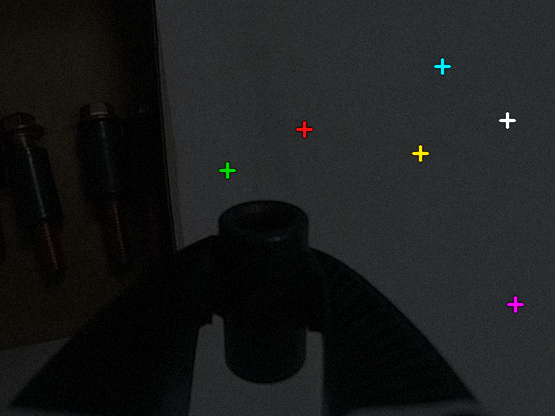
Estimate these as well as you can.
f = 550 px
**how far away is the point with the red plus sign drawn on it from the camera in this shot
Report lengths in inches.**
Around 10.3 in

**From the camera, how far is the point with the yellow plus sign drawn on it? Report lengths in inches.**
Around 10.2 in

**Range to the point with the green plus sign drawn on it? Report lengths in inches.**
Around 10.1 in

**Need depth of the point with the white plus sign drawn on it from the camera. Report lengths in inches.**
Around 10.3 in

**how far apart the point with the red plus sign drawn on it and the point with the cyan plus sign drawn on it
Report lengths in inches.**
Around 3.0 in

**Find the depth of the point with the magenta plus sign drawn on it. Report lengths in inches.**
Around 9.8 in

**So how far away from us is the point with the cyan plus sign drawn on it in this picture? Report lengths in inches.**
Around 10.5 in

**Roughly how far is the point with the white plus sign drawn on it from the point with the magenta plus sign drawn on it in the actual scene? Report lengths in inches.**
Around 3.4 in

